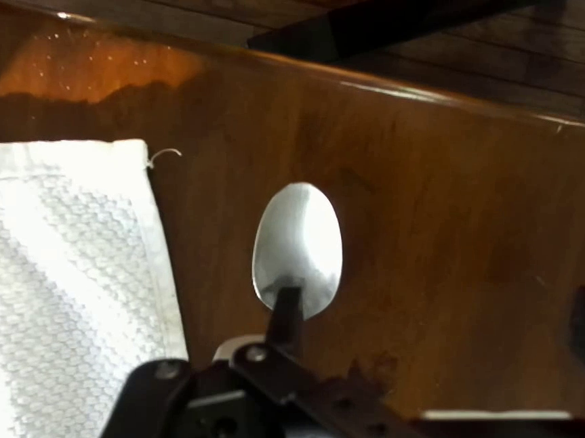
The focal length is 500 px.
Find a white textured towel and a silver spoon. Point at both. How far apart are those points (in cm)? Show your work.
White textured towel: at (36, 283), depth ≈ 19.1 cm
Silver spoon: at (298, 237), depth ≈ 18.6 cm
Offset across the image ≈ 10.3 cm
Depth offset = 19.1 - 18.6 = 0.5 cm
Total distance = √(offset across the image² + depth offset²) = √(10.3² + 0.5²) = 10.3 cm
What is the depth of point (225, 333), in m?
0.203
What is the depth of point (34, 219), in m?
0.187
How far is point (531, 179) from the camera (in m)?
0.193
